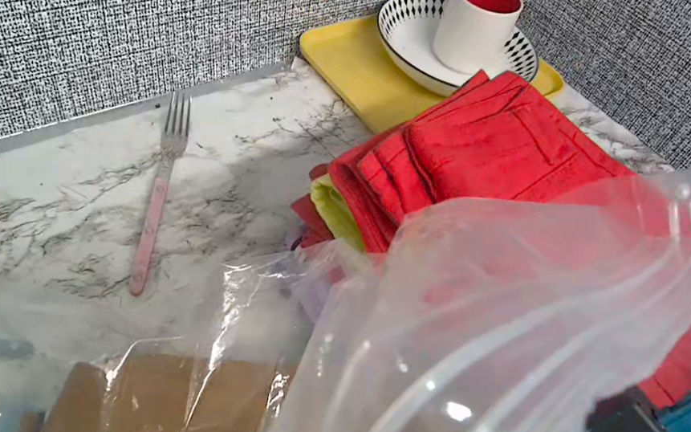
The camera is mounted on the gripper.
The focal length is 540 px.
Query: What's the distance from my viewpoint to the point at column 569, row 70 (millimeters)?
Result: Close to 823 mm.
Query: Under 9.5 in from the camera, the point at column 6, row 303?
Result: no
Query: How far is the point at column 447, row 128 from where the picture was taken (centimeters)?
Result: 38 cm or so.
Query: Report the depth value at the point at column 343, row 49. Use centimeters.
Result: The point at column 343, row 49 sits about 67 cm away.
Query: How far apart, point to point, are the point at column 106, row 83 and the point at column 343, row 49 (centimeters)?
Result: roughly 28 cm
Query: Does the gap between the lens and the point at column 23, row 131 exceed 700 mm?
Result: no
